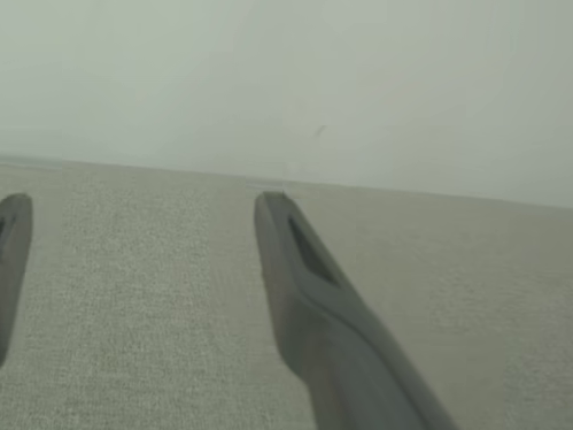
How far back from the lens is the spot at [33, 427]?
about 212mm
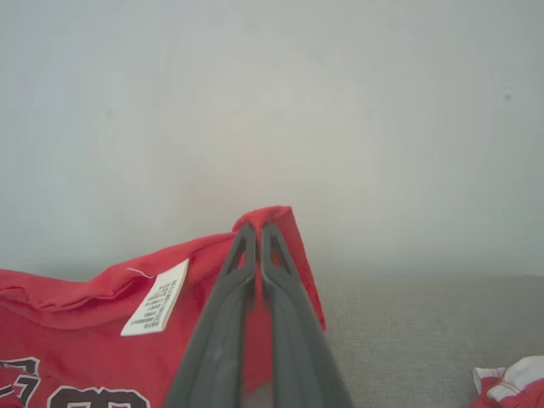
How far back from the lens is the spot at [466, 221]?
about 445mm
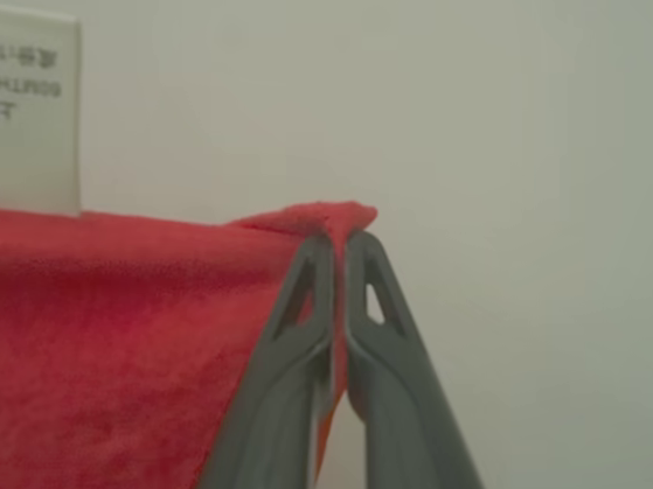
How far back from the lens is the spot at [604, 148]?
about 260mm
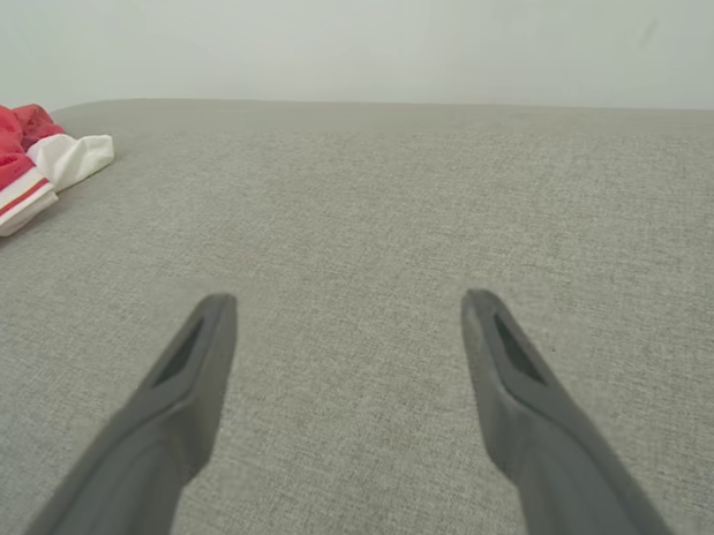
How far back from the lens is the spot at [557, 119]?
about 356mm
